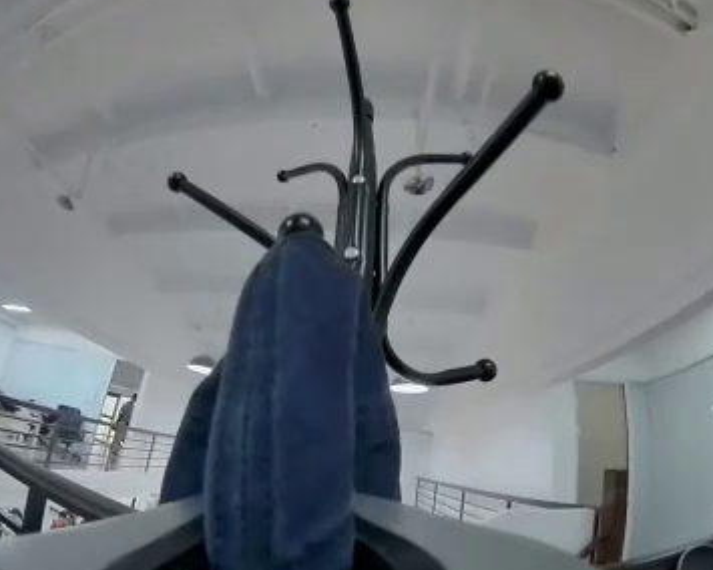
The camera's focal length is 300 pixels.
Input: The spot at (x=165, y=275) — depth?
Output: About 446 cm from the camera.
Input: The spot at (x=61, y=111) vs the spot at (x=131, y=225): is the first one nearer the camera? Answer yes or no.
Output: yes
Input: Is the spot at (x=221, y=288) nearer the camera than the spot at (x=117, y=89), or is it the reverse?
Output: That's the spot at (x=117, y=89).
